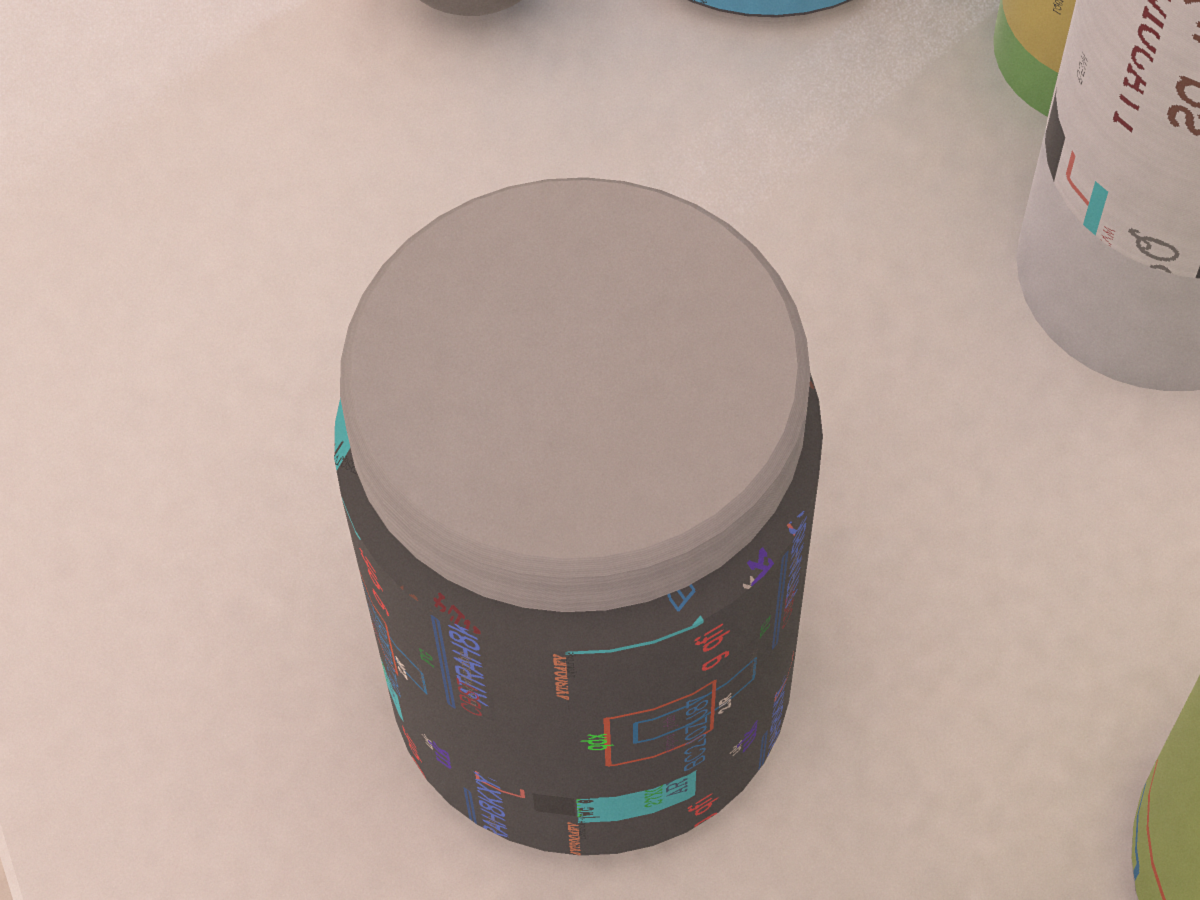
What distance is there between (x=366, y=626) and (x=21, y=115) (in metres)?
0.149

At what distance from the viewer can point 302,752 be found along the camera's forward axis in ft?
1.390

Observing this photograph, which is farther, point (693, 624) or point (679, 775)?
point (679, 775)

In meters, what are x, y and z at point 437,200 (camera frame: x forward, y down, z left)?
(0.486, -0.053, 0.035)

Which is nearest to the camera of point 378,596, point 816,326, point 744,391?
point 744,391

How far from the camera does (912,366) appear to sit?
18.24 inches

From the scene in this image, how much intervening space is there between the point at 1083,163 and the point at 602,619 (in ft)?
0.486

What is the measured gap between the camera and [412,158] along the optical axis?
49.2 centimetres

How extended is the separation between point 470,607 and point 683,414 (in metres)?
0.042

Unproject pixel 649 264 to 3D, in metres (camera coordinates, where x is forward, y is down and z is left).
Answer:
(0.341, -0.028, -0.007)

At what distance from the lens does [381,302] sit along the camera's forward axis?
33.9 cm

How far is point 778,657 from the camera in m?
0.377

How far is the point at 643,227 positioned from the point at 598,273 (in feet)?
0.035

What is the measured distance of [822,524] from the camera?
17.54 inches

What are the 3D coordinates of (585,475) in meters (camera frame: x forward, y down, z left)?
(0.323, 0.004, 0.002)

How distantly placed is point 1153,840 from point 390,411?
0.156 m

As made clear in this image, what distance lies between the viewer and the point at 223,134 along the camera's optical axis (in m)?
0.496

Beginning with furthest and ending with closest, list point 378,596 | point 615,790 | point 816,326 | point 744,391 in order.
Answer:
point 816,326 > point 615,790 > point 378,596 > point 744,391

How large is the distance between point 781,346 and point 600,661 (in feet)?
0.175

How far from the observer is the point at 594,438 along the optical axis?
0.326m

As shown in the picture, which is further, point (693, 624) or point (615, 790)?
point (615, 790)

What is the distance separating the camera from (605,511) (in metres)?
0.320
